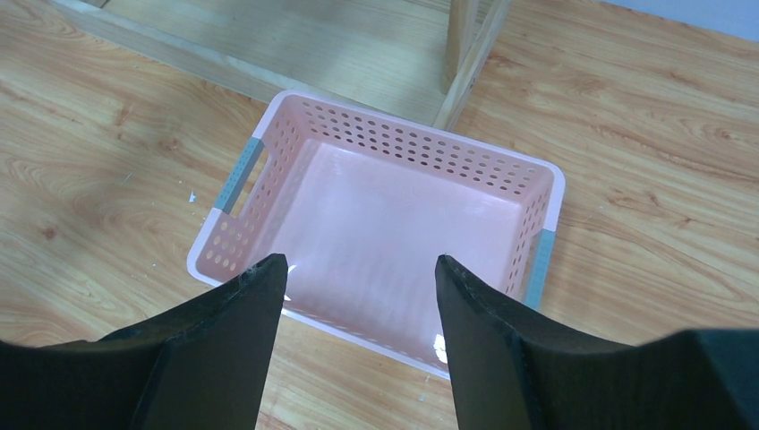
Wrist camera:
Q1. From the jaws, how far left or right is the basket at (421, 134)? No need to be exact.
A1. right by 5 centimeters

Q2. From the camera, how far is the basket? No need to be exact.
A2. 38 centimeters

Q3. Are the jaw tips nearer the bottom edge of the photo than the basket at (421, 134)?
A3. yes

